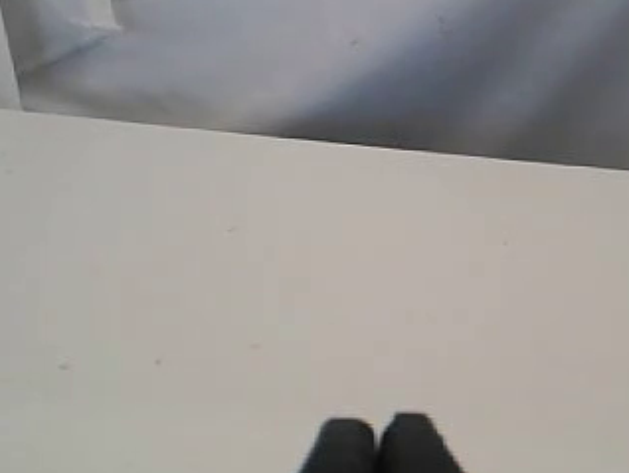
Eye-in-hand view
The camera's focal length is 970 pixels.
Input: What's the camera depth reading for pixel 155,404? Reply in plain English.
Output: The camera sees pixel 155,404 at a depth of 43.5 cm.
Input: What's the camera depth reading for pixel 40,392? Reply in plain English.
Output: The camera sees pixel 40,392 at a depth of 44.1 cm.
Input: What's the camera depth reading for pixel 214,70? Reply in plain English.
Output: The camera sees pixel 214,70 at a depth of 85.1 cm.
Input: What's the camera depth reading for pixel 624,204? Reply in plain English.
Output: The camera sees pixel 624,204 at a depth of 62.9 cm.
Input: What's the camera depth reading for pixel 256,26? Reply in plain English.
Output: The camera sees pixel 256,26 at a depth of 83.1 cm.
Input: What's the camera depth reading for pixel 50,299? Reply in plain English.
Output: The camera sees pixel 50,299 at a depth of 50.6 cm.
Input: From the camera, how far is pixel 70,16? Reply in plain English.
Output: Relative to the camera, pixel 70,16 sits at a depth of 82.7 cm.
